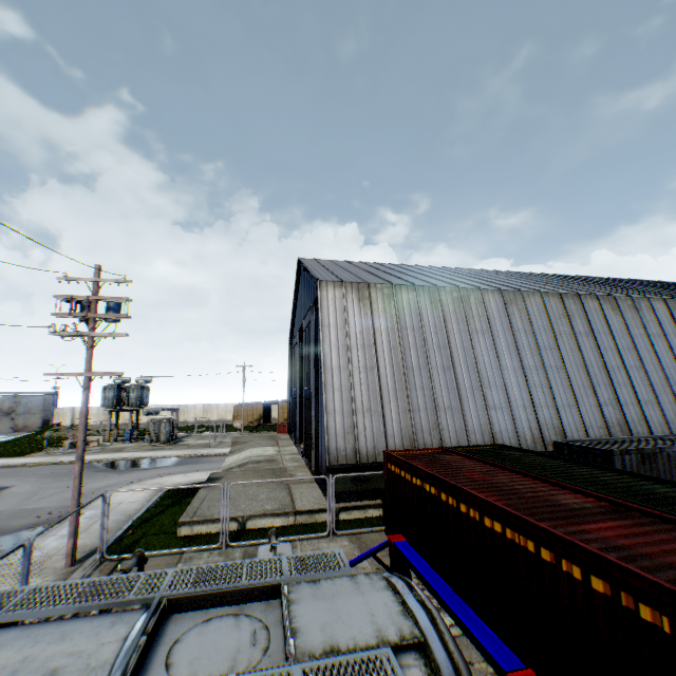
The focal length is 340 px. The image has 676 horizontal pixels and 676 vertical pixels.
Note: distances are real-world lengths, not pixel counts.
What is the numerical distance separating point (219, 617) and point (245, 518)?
10.7 meters

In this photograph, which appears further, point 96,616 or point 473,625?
point 96,616

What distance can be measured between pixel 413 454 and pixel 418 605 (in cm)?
930

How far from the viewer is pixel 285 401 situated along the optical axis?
52000 mm

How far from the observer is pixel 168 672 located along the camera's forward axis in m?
3.06

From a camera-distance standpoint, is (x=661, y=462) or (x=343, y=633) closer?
(x=343, y=633)

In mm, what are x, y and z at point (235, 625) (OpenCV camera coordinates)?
(-1104, 3085, 3623)

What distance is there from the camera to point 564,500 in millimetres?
7312

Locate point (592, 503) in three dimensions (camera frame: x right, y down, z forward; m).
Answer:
(5.28, 3.43, 7.02)

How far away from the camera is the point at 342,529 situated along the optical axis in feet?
43.5

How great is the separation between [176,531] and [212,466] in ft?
43.8

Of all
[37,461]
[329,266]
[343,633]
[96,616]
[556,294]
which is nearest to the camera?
[343,633]

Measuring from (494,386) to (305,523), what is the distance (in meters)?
12.0

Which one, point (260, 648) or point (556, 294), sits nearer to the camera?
point (260, 648)

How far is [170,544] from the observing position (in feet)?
40.0

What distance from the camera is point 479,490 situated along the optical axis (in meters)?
8.04

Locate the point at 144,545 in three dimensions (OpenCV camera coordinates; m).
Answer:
(-6.85, 7.34, 11.95)

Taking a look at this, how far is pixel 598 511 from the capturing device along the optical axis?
6.54 m

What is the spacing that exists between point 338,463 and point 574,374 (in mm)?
14990

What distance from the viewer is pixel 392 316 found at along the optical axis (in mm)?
18859

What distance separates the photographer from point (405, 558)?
4.73 meters

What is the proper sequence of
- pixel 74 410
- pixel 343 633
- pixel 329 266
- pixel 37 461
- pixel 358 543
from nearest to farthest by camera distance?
pixel 343 633, pixel 358 543, pixel 329 266, pixel 37 461, pixel 74 410

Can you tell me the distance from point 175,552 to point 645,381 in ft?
87.0
